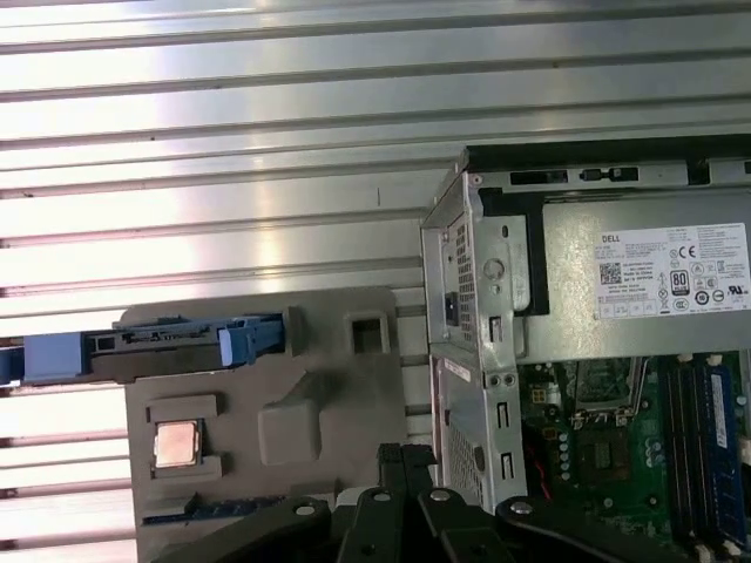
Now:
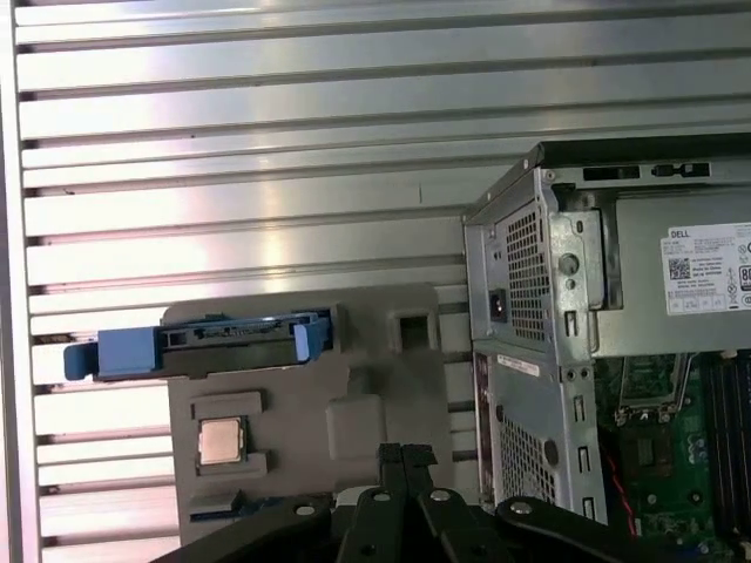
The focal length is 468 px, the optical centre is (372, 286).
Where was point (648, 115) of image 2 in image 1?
[609, 117]
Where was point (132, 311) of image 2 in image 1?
[90, 314]
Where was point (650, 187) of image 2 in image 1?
[579, 191]
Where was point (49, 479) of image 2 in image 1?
[7, 482]
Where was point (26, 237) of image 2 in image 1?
out of view
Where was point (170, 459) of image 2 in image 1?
[127, 462]
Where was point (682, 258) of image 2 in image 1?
[613, 263]
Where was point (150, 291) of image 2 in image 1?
[109, 294]
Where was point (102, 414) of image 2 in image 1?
[60, 417]
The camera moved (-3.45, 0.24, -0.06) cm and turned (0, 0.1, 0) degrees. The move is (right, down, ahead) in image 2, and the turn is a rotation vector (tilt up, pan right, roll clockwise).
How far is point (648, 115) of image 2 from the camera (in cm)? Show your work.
Same point in image 1: (609, 117)
Lens distortion: small
Without the rotation = (609, 117) rotated by (0, -0.1, 0) degrees = (608, 117)
Parallax in x = 608 − 648 = -40 px
Pixels from centre = 608 − 372 = 236 px
Depth = (focal length × move right − pixels from centre × move ahead) / parallax = (468 × (-3.45) − 236 × (-0.06)) / (-40) = (-1614.6 − (-14.16)) / (-40) = -1600.44 / (-40) = 40.0 cm
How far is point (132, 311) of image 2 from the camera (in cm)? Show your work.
Same point in image 1: (90, 314)
Lens distortion: small
Without the rotation = (90, 314) rotated by (0, -0.1, 0) degrees = (89, 314)
Parallax in x = 89 − 132 = -43 px
Pixels from centre = 89 − 372 = -283 px
Depth = (focal length × move right − pixels from centre × move ahead) / parallax = (468 × (-3.45) − (-283) × (-0.06)) / (-43) = (-1614.6 − 16.98) / (-43) = -1631.58 / (-43) = 37.9 cm
